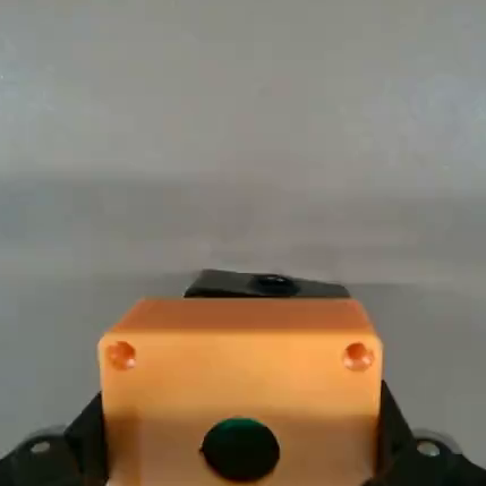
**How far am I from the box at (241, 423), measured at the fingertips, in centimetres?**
3.7

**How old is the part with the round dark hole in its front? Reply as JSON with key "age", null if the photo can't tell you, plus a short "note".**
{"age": null, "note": "can't tell age from the photo"}

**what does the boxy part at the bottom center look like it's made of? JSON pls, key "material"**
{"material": "plastic"}

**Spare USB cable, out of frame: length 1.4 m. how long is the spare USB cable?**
The spare USB cable is 1.4 m long.

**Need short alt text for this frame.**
Orange boxy part against a plain grey surface

